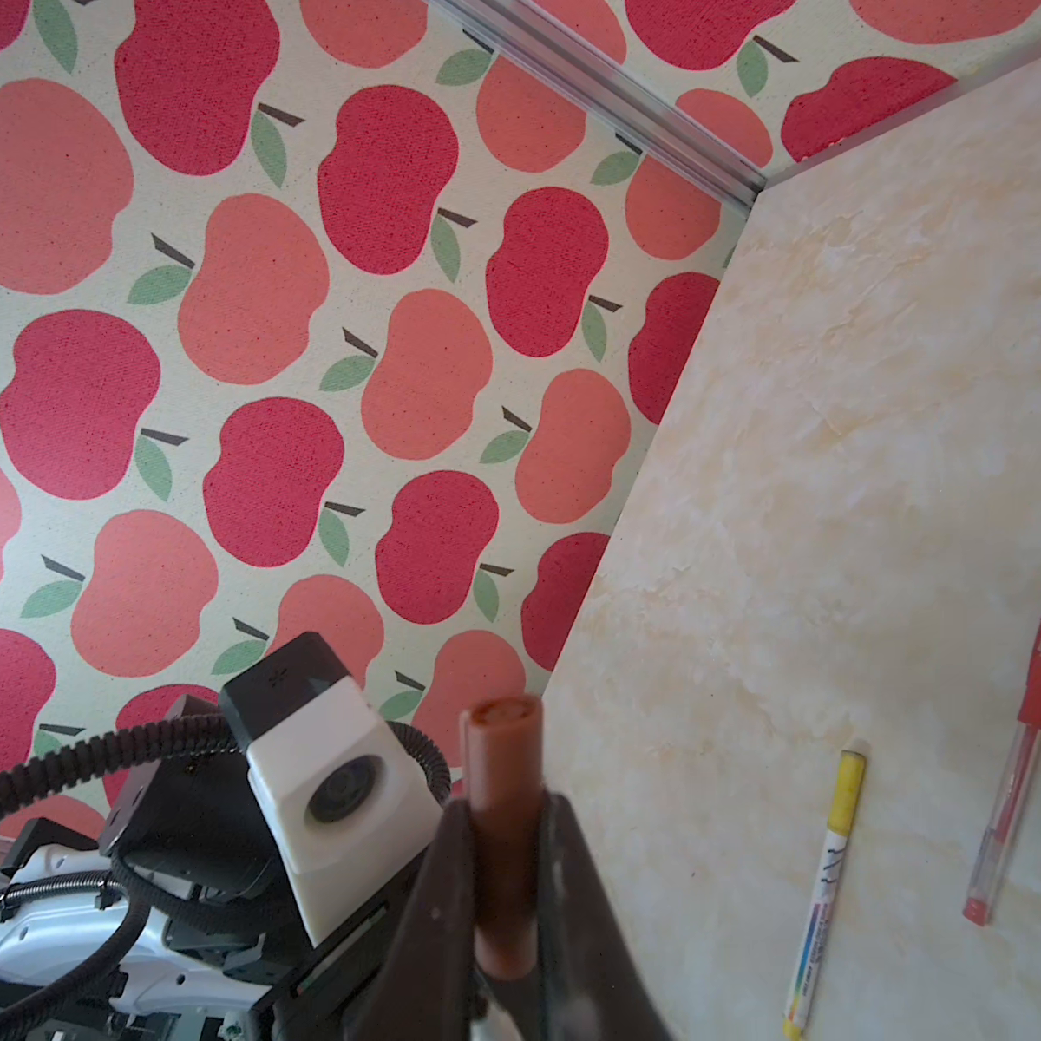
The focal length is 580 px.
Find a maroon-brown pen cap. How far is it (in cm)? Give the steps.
Pixel: (502, 766)
Endpoints: (501, 696), (508, 980)
Apparent span = sqrt((508 - 501)^2 + (980 - 696)^2) = 284 px
Real span ≈ 4.1 cm
Distance = focal length * real span / apparent span = 580 * 4.1 / 284 = 8.4 cm
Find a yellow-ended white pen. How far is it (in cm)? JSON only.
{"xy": [831, 865], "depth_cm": 31.8}
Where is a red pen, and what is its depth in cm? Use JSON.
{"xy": [1028, 738], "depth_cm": 26.5}
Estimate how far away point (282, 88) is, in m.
0.602
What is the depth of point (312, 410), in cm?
65.9
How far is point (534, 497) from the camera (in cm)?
73.8
